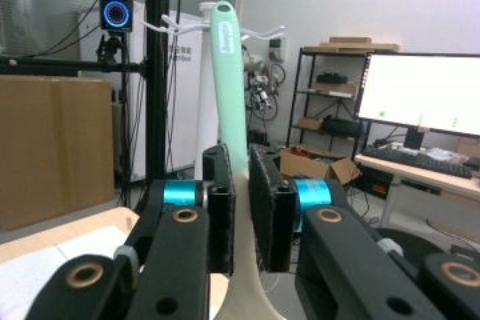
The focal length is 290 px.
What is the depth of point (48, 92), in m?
1.698
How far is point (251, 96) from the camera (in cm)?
305.8
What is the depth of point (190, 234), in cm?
6.2
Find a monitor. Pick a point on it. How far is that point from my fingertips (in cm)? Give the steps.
Where the fingertips would meet: at (231, 176), depth ≈ 11.2 cm
Monitor: at (426, 90), depth ≈ 131.8 cm
Forward = object depth − fingertip depth = 131.8 − 11.2 = 120.6 cm
Right of the fingertips ≈ 98.6 cm
Down from the fingertips ≈ -32.6 cm
Total distance = √(forward² + right² + down²) = √(120.6² + 98.6² + (-32.6)²) = 159.2 cm
